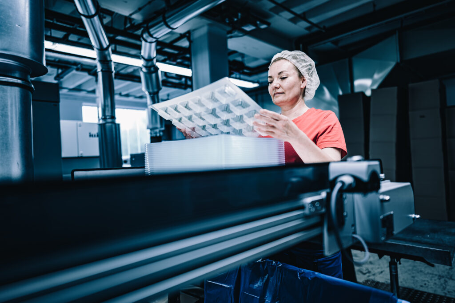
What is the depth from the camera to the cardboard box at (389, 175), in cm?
344.9
